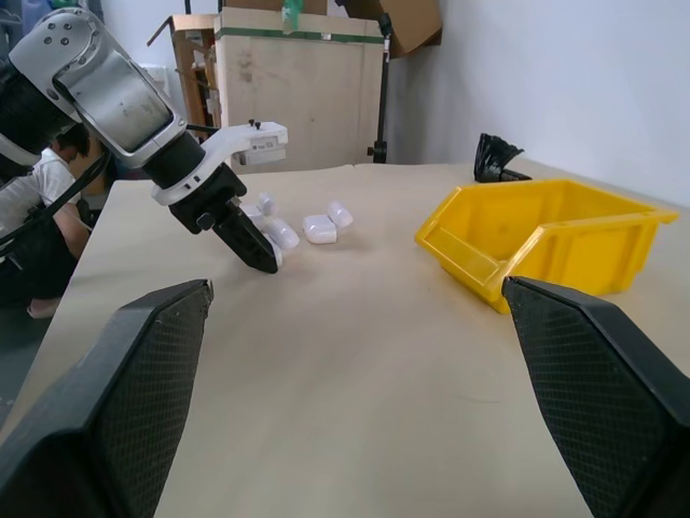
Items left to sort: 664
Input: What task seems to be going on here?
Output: Picking up small white objects
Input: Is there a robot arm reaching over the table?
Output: Yes, a robot arm reaches in over the table from the left.
Input: 80 inches: is the spot @ (301, 92) farther than that from the camera?
Output: no
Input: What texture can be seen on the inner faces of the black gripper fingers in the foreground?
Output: A fine grid-like texture
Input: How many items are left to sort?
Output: There are 664 items left to sort.
